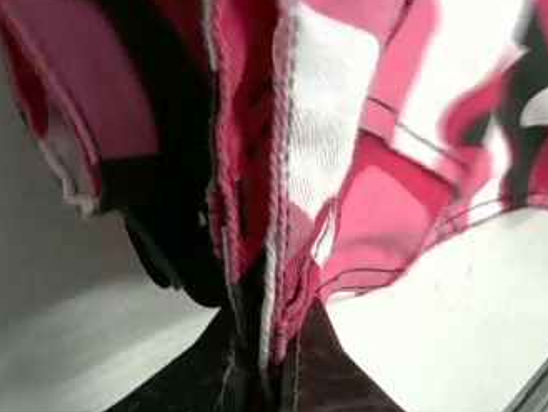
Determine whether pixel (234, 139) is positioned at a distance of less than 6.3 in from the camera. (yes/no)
Yes
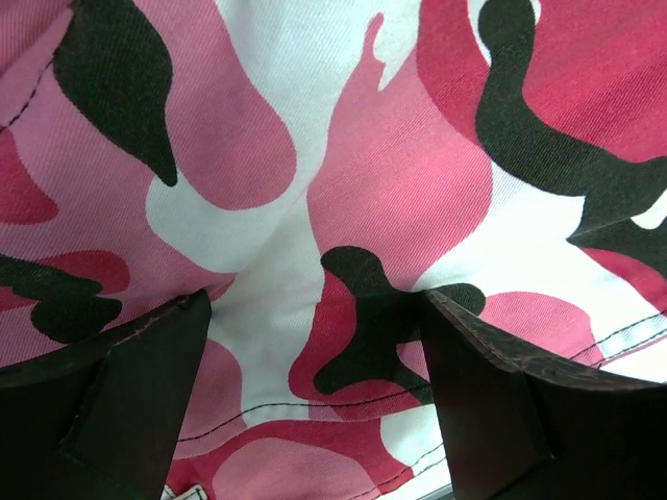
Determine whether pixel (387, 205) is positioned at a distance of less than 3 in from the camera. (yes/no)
No
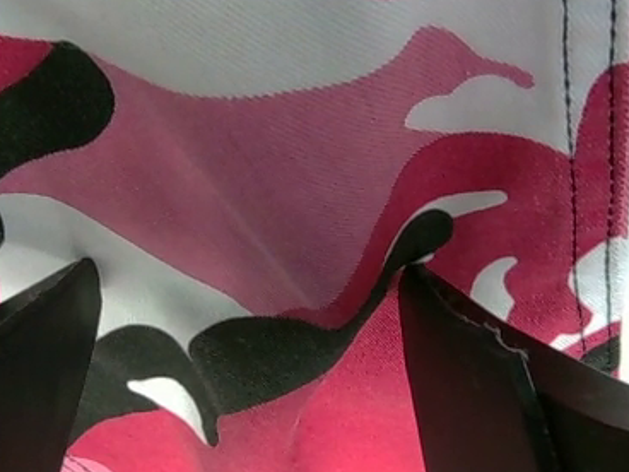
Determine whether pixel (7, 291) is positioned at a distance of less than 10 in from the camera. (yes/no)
Yes
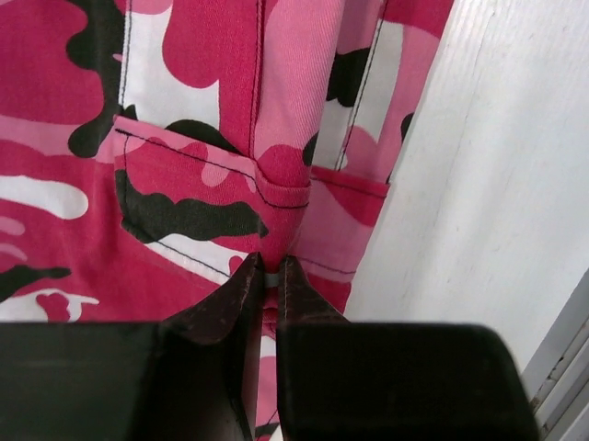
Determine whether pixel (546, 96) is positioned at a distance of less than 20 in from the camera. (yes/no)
Yes
